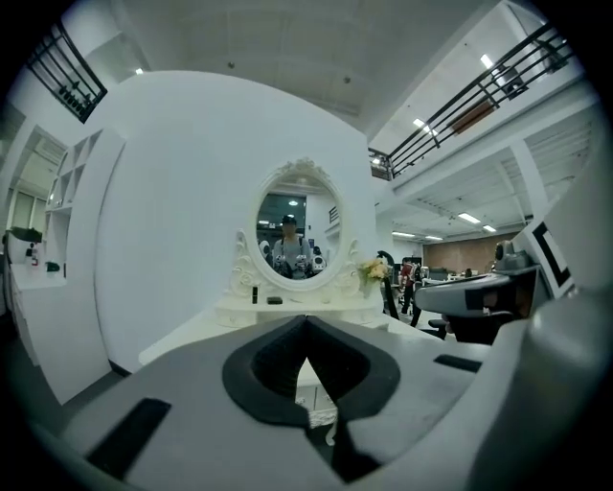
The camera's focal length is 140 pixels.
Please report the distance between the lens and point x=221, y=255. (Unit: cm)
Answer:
63.4 cm
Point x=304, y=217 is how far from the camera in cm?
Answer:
76.9 cm
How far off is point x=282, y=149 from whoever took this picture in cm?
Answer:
74.5 cm
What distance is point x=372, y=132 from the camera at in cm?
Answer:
322.4 cm
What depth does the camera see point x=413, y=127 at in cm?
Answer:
265.5 cm
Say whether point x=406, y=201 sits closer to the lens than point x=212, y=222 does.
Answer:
no
